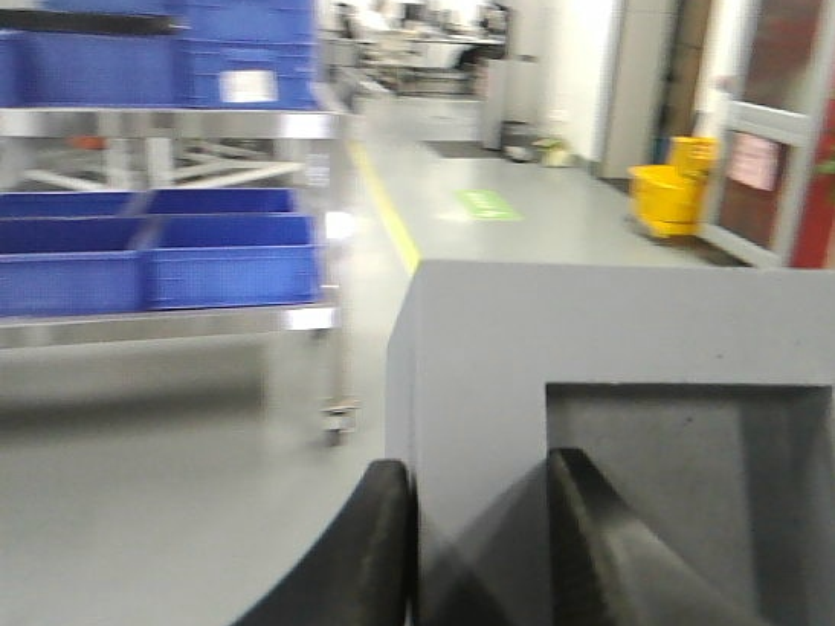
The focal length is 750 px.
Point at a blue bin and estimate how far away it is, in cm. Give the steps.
Pixel: (241, 260)
Edges: (149, 263), (317, 256)
Span in the image = √((317 − 149)² + (263 − 256)²) = 168 px
Actual span ≈ 41.2 cm
Distance from the camera = focal length × actual span / span in the image = 750 × 41.2 / 168 = 183.9 cm
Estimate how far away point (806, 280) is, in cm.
13.4
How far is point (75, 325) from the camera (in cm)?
183.1
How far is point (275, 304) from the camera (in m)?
2.005
